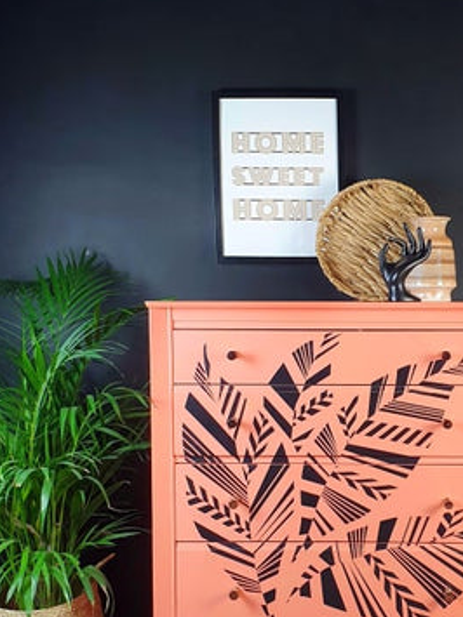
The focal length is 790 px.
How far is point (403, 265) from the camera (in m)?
2.029
